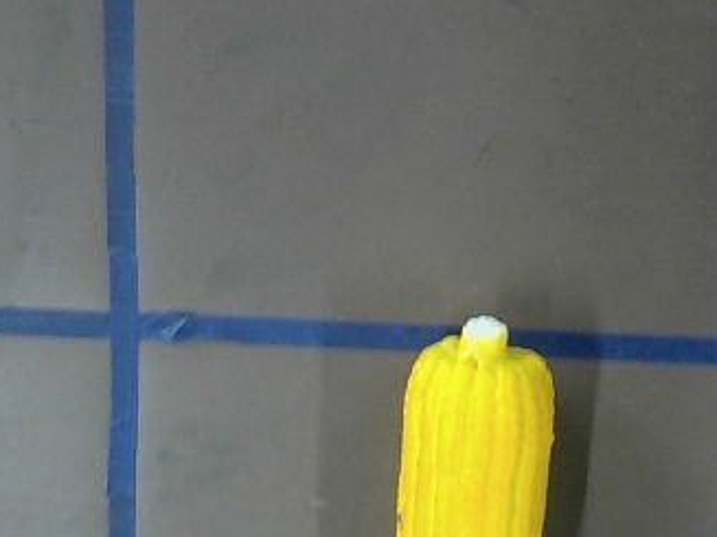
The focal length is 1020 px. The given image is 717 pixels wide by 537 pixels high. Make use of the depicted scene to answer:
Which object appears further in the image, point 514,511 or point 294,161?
point 294,161

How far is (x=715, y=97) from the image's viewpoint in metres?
0.344

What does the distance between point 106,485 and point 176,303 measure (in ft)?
0.239

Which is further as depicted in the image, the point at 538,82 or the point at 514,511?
the point at 538,82

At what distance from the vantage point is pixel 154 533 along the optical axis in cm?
36.6

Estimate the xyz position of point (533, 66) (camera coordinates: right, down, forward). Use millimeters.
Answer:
(58, -66, 343)

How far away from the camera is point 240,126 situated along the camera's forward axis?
13.68 inches

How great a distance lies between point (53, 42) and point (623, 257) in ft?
0.670

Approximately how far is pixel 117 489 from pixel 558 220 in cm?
18.4

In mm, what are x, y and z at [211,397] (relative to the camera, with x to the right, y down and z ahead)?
(-52, 46, 359)

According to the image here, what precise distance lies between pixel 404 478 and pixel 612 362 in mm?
85

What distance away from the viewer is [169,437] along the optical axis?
362mm

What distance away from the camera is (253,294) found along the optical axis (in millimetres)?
355

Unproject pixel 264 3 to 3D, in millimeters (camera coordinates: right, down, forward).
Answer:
(-31, -86, 342)

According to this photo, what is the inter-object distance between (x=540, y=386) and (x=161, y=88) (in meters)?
0.159

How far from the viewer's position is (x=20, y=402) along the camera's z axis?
361 mm

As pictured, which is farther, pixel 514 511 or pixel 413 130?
pixel 413 130

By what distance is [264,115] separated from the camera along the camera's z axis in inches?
13.66

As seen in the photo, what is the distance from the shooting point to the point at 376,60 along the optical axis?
34.4 cm

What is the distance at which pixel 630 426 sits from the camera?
359 mm
